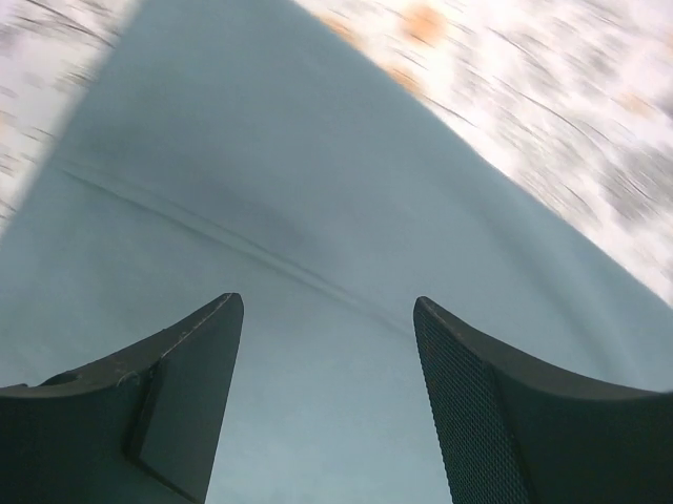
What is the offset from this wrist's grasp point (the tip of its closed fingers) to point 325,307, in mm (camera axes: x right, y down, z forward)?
(0, 11, 87)

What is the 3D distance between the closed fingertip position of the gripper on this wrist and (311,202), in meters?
0.087

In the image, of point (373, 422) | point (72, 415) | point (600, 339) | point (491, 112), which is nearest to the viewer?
point (72, 415)

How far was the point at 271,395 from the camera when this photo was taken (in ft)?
0.791

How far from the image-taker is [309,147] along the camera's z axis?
0.710ft

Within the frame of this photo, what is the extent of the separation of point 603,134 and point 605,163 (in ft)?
0.057

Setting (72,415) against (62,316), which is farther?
(62,316)

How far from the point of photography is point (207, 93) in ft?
0.662

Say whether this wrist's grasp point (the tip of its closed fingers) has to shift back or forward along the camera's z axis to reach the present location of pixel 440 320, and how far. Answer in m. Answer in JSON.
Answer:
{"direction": "back", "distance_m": 0.035}

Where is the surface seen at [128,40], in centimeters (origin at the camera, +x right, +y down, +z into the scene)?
(-9.3, -10.1, 19.0)

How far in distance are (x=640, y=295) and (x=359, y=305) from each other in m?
0.200

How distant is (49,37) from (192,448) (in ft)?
0.631

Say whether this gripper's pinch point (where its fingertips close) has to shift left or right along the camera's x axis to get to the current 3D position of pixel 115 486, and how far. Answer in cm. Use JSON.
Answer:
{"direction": "left", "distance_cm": 3.5}

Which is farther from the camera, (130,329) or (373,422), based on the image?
(373,422)

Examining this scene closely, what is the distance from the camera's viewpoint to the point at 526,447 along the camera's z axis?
0.064m

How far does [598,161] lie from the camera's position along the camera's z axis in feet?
0.826

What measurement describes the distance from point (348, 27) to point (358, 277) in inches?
5.19

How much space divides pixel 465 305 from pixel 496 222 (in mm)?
54

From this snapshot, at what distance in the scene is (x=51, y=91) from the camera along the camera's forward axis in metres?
0.189

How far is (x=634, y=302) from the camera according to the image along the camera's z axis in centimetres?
27.9

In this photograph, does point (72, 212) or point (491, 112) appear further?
point (491, 112)

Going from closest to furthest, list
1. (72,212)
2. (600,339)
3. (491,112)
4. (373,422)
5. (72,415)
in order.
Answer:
(72,415) → (72,212) → (491,112) → (373,422) → (600,339)

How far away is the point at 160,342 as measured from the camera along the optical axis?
0.318 ft

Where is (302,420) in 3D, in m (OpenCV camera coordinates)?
(-0.016, 0.100, 0.248)

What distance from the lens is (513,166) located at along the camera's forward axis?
24.1cm

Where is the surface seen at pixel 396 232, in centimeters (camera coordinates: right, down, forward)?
(3.9, -1.3, 23.5)

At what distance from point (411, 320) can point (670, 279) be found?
19.1cm
